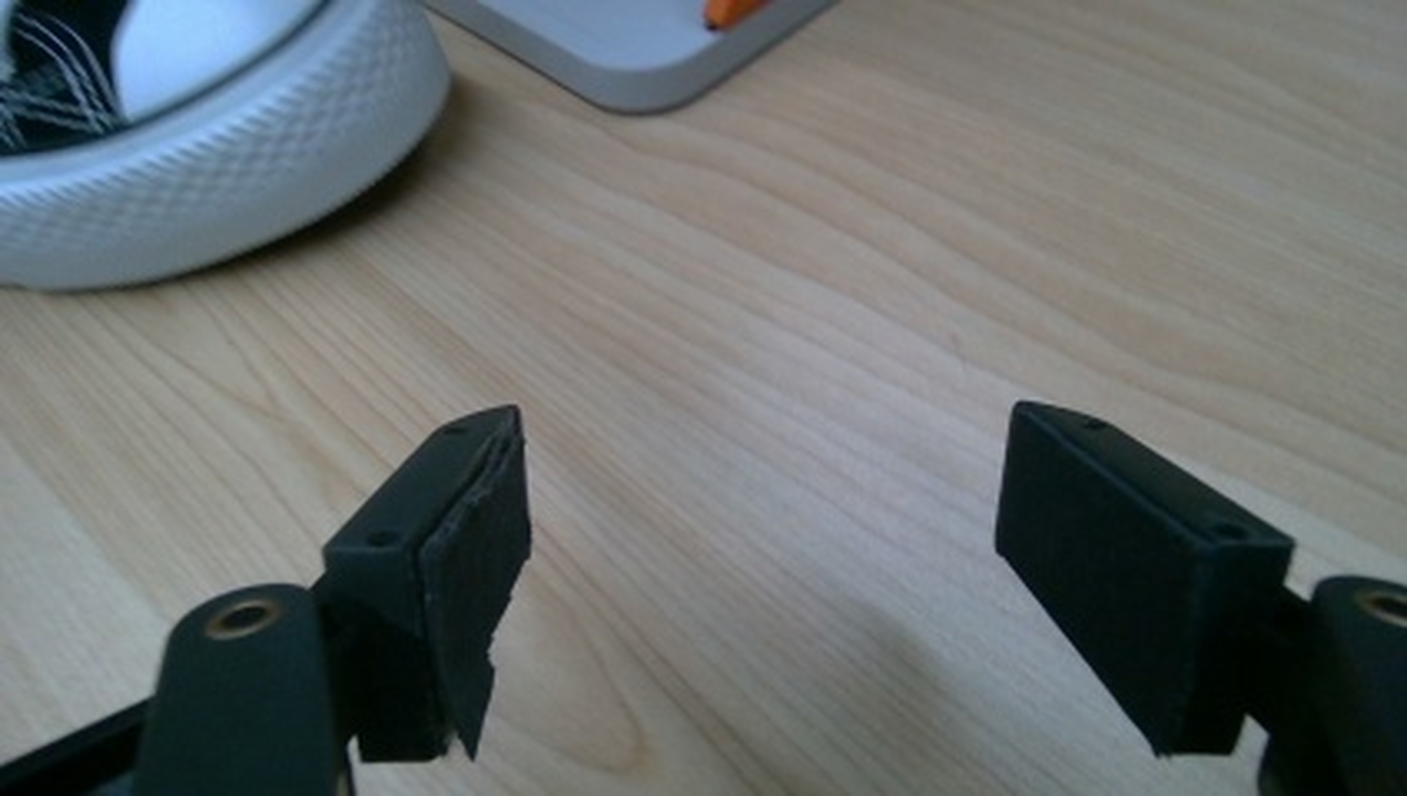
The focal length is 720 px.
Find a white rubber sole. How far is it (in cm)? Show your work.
Position in the image: (137, 207)
Opposite edges: (192, 105), (260, 245)
Apparent span = sqrt((260 - 192)^2 + (245 - 105)^2) = 156 px
Physical span: about 3.1 cm
Distance = focal length * physical span / apparent span = 720 * 3.1 / 156 = 14.3 cm
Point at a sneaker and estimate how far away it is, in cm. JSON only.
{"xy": [207, 117], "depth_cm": 14.3}
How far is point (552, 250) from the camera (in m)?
0.170
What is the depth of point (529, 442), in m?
0.143
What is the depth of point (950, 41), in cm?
20.8
